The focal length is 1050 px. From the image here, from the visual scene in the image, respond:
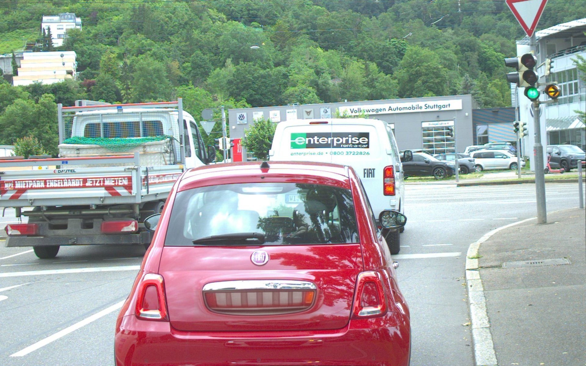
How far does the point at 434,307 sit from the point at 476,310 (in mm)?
524

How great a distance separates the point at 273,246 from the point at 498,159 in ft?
238

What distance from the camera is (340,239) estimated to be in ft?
19.4

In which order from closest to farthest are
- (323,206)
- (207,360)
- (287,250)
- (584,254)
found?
(207,360)
(323,206)
(287,250)
(584,254)

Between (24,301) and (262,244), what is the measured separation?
19.7 ft

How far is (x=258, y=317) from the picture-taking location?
5.28m

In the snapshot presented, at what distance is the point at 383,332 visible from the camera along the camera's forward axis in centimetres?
529

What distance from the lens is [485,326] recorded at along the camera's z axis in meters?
8.81

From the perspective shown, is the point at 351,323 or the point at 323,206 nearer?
the point at 351,323

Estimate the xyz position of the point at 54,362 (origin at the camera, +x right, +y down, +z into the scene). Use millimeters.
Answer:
(-1802, 1390, 7977)

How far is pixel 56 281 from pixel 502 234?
8.14 meters

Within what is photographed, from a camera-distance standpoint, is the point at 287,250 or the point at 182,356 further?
the point at 287,250

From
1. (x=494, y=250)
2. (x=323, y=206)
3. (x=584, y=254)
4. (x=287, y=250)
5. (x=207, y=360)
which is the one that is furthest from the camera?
(x=494, y=250)

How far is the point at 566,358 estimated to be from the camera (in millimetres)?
7374

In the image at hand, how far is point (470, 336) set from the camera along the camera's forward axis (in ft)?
28.6

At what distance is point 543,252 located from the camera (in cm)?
1369

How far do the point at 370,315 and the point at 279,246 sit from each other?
2.10 meters

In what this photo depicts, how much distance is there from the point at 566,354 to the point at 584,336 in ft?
2.21

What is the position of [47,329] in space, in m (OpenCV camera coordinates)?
(-2.22, 1.37, 9.55)

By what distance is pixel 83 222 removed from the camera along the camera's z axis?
14.8 m

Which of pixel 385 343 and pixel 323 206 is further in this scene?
pixel 323 206

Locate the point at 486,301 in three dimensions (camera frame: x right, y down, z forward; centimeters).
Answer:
(188, 117, 1007)

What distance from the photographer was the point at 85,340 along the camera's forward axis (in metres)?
8.86
